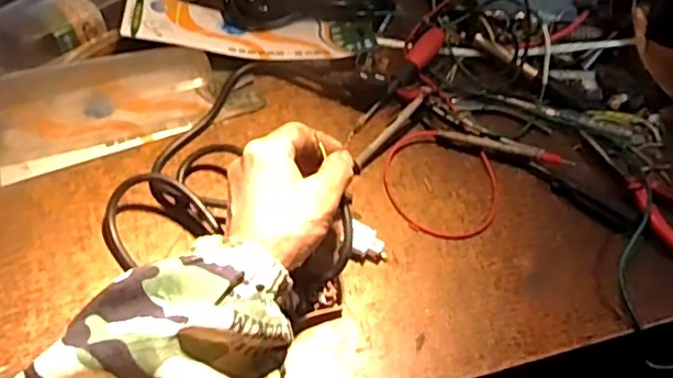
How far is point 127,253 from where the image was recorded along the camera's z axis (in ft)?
1.654

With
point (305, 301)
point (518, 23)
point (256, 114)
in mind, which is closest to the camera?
point (305, 301)

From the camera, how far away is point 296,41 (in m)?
0.645

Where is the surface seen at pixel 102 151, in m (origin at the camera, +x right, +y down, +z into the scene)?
(-0.202, -0.034, 0.562)

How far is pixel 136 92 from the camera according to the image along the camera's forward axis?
592mm

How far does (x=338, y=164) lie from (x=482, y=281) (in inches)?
6.10

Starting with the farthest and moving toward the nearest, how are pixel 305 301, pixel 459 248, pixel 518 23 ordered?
pixel 518 23
pixel 459 248
pixel 305 301

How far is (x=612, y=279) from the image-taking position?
523mm

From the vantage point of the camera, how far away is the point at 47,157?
55.5 centimetres

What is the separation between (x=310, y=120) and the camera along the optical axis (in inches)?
23.79

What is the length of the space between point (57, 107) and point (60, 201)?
3.89 inches

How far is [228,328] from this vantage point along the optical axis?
37.7cm

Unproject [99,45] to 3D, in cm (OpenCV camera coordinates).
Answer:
(-23.8, -14.5, 64.5)

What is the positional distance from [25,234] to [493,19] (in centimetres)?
49.6

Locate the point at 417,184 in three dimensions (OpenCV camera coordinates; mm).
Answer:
(73, -5, 568)

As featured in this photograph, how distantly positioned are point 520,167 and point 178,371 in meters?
0.357

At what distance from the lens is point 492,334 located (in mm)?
489

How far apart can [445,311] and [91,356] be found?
0.838 ft

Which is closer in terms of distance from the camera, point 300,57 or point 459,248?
point 459,248

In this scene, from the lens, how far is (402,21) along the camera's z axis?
70.2cm

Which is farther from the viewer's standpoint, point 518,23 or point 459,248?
point 518,23

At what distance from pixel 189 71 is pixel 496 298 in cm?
34.4
